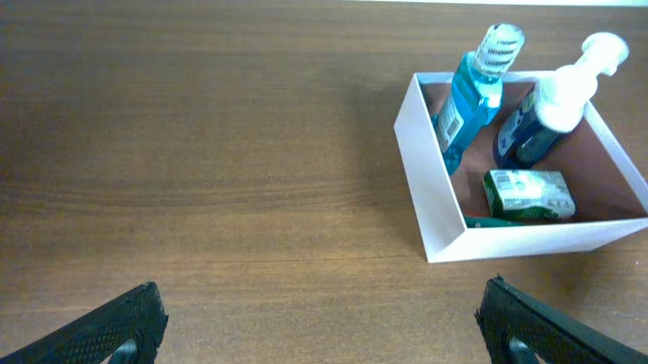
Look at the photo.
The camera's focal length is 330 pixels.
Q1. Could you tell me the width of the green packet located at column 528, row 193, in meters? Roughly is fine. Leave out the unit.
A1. 0.06

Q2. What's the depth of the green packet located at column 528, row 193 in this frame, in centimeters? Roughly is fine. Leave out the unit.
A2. 37

